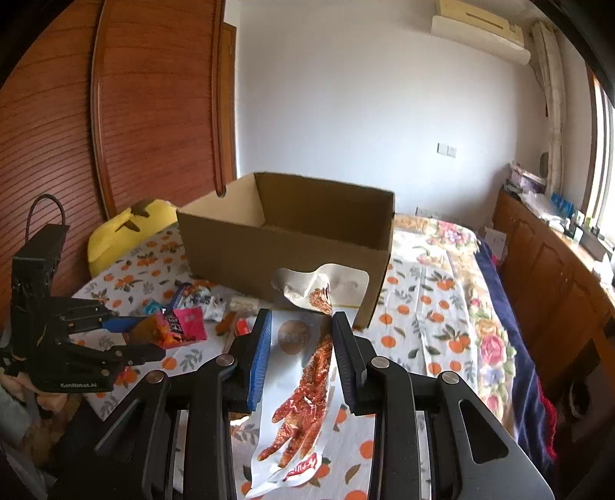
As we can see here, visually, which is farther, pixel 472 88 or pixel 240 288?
pixel 472 88

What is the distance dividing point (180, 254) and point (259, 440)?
38.0 centimetres

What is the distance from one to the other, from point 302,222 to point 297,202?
0.152ft

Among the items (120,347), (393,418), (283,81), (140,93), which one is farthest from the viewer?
(283,81)

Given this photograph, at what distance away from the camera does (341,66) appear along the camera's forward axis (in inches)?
57.90

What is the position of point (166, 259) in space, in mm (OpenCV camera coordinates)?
(-270, 10, 418)

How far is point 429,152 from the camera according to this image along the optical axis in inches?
63.42

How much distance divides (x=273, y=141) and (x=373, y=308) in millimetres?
2116

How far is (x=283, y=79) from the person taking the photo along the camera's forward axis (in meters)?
1.673

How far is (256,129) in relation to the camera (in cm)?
201.3

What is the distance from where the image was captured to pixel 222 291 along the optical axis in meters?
0.352

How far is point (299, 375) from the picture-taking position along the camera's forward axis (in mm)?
104

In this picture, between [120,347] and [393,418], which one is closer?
[393,418]

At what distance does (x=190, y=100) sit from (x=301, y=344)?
121.0cm

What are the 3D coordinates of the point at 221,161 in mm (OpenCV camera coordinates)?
(-459, -535, 1226)

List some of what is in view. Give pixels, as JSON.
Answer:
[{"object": "white packet", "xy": [296, 389]}]

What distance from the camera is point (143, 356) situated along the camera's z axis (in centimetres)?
15.8

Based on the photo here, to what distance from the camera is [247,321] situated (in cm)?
27.5
